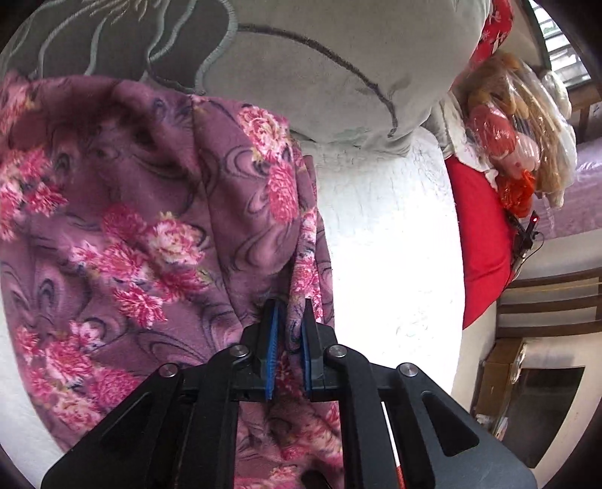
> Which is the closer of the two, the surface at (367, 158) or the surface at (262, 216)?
The surface at (262, 216).
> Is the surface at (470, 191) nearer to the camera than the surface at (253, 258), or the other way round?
The surface at (253, 258).
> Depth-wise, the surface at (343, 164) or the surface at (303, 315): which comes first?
The surface at (303, 315).
